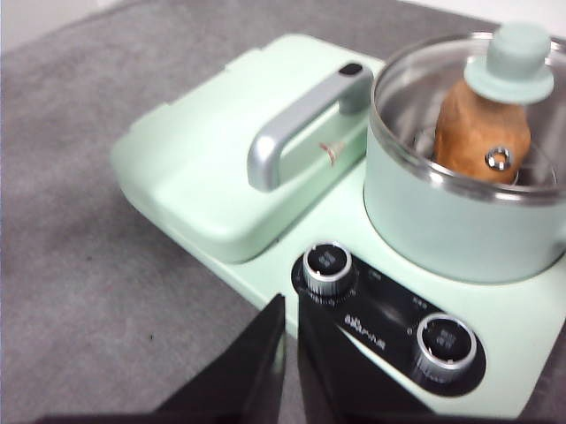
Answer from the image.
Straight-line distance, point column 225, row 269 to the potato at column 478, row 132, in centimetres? My estimate is 19.5 centimetres.
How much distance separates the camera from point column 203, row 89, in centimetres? The camera is 39.8 centimetres from point column 203, row 89.
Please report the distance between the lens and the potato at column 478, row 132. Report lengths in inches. The camera is 9.7 inches from the potato at column 478, row 132.
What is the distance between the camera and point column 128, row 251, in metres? I'd estimate 0.381 metres.
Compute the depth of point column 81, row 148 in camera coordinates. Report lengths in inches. I'd say 19.3 inches.
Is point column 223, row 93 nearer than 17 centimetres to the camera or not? no
